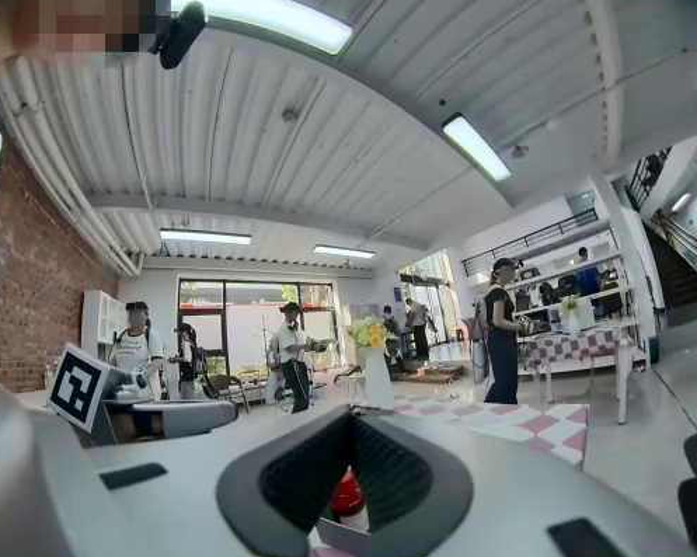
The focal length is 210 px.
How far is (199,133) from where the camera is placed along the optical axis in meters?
1.553

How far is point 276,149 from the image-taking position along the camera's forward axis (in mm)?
1962

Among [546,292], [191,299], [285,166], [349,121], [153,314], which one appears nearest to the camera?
[349,121]

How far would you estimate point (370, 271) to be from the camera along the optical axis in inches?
214.18

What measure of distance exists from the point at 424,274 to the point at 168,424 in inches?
233.11

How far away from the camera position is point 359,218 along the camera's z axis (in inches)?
137.09

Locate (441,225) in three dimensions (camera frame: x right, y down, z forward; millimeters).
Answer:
(1792, -1059, 3919)

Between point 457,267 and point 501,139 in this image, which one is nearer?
point 501,139

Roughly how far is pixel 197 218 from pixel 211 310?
2.140 meters

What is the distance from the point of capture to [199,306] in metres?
3.902

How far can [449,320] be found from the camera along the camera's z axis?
553.9 centimetres

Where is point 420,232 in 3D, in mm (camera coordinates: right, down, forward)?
(1442, -953, 4166)

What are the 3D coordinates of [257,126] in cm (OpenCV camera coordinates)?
(-82.5, -140.3, 166.3)

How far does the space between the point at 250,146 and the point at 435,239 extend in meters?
3.947

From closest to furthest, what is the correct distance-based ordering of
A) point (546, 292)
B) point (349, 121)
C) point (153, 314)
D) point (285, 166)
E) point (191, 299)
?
1. point (349, 121)
2. point (285, 166)
3. point (546, 292)
4. point (153, 314)
5. point (191, 299)

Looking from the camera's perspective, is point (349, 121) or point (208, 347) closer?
point (349, 121)

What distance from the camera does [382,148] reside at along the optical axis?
2130mm

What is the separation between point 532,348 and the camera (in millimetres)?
1441

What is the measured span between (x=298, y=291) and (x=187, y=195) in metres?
3.118

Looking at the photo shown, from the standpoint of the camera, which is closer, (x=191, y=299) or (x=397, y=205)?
(x=397, y=205)

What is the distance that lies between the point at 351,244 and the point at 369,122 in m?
2.703

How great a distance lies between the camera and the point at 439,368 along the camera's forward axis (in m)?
4.000

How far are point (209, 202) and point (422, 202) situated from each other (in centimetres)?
297.1
